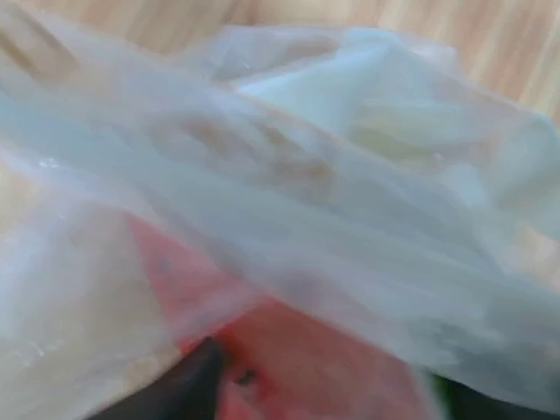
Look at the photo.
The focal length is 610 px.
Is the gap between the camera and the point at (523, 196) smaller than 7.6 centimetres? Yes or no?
No
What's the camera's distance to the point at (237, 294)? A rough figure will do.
16 centimetres
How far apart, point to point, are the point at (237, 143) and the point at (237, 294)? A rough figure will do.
4 centimetres
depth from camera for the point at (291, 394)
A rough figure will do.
14 centimetres
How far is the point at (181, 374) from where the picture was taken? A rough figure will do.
12 centimetres
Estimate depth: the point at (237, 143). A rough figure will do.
17 centimetres
